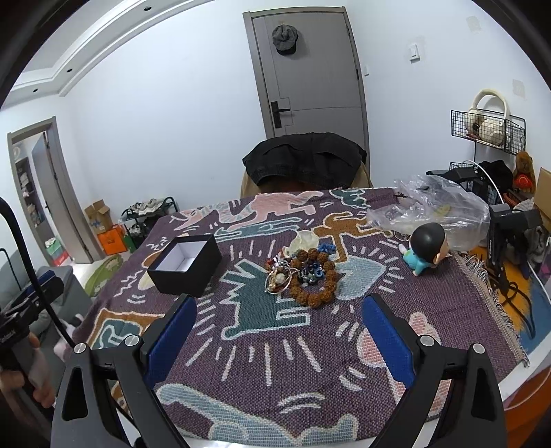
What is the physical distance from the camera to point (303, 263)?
1.123 feet

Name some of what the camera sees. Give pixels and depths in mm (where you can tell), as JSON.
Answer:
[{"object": "clear plastic bag", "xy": [437, 210]}, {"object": "dark jacket", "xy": [303, 162], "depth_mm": 797}, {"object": "brown bead bracelet", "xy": [319, 288]}, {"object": "small doll", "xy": [429, 252], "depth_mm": 256}]

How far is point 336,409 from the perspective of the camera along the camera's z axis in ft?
0.533

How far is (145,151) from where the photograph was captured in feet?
5.444

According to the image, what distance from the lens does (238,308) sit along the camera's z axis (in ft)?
1.027

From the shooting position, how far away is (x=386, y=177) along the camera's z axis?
4.759ft

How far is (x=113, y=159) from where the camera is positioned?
166.1cm

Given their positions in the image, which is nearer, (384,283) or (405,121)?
(384,283)

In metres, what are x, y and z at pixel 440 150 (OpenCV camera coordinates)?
(0.770, -0.413, 0.728)

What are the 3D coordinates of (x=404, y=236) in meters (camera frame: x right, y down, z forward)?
(0.263, -0.001, 0.389)

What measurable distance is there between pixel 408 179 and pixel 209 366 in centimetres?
54.1

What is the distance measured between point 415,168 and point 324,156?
0.675 metres

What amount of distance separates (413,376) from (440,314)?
10.07 inches

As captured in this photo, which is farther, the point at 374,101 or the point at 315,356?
the point at 374,101

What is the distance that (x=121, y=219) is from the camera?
1.762 m

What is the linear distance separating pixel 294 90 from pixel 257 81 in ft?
1.026

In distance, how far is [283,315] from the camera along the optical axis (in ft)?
0.954

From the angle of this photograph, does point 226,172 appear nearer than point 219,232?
No
